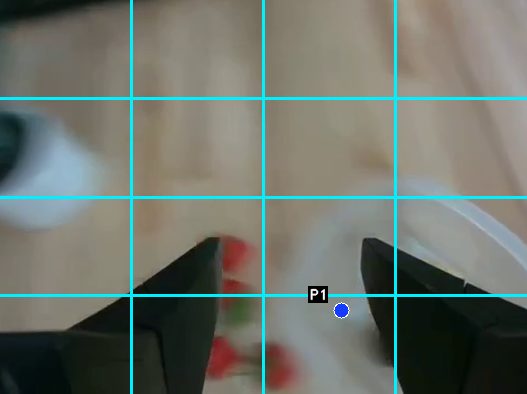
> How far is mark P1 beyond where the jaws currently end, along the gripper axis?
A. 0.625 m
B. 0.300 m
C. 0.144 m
C. 0.144 m
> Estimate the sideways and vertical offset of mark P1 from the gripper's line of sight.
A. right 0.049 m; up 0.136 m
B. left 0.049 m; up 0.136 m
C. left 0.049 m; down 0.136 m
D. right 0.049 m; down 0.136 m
D. right 0.049 m; down 0.136 m
